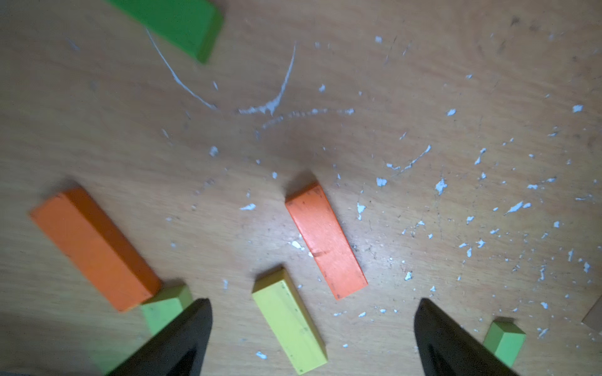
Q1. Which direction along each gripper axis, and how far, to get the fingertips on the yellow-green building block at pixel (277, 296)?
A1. left: 1.0 in, down: 2.3 in, forward: 2.0 in

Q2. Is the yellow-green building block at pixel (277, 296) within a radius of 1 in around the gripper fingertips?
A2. no

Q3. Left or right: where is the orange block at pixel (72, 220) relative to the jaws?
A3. left

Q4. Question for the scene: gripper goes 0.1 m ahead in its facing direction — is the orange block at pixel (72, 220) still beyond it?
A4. no

